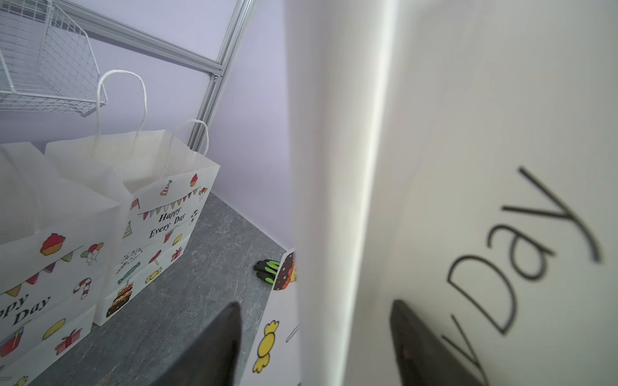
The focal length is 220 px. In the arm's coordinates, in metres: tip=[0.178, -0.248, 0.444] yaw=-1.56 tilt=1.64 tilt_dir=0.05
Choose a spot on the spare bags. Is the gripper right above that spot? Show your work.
Spare bags: pixel (151, 187)
Where the gripper would land: below the image
Gap right in the image: about -0.197 m
Gap up in the image: about 0.243 m
Image right, in the arm's axes = (cos(yaw), sin(yaw)) = (cos(-1.56), sin(-1.56)) = (0.011, -1.000)
Image up, in the arm's axes = (-sin(yaw), cos(yaw)) = (1.000, 0.011)
Move = gap right * image right + gap up * image up = -0.197 * (0.011, -1.000) + 0.243 * (1.000, 0.011) = (0.241, 0.200) m
Target = tip + move = (0.178, -0.248) + (0.241, 0.200) = (0.419, -0.048) m
Distance to move = sqrt(0.241^2 + 0.200^2) = 0.313 m
Lined up (within 0.02 m)? 0.313 >= 0.02, so no
